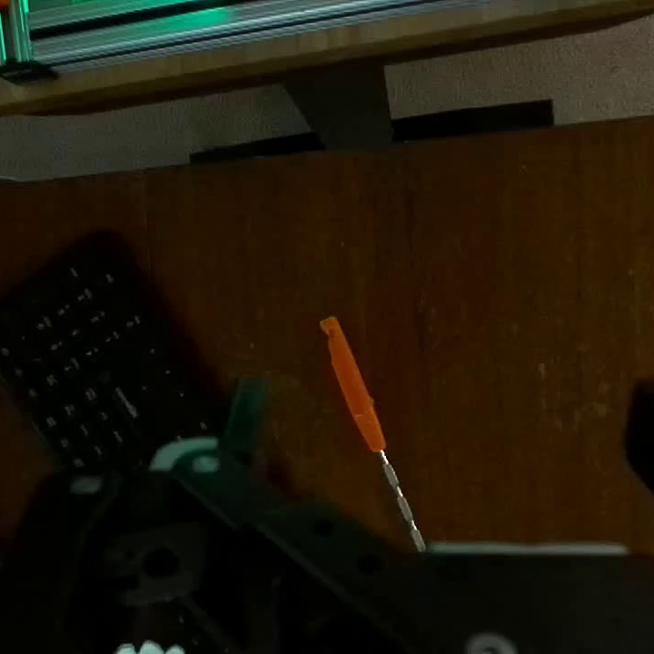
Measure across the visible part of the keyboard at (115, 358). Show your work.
Actual size ~ 13.2 cm
Opposite edges: (29, 418), (170, 321)
Size in the image = sqrt((170 - 29)**2 + (418 - 321)**2) = 171 px
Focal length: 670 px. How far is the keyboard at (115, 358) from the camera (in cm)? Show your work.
Depth = focal length * actual size / size in the image = 670 * 13.2 / 171 = 51.7 cm
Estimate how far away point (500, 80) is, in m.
1.188
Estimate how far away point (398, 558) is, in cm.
8.7
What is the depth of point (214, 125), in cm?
125.4
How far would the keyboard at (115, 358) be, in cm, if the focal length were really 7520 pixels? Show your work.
Depth = focal length * actual size / size in the image = 7520 * 13.2 / 171 = 580.5 cm
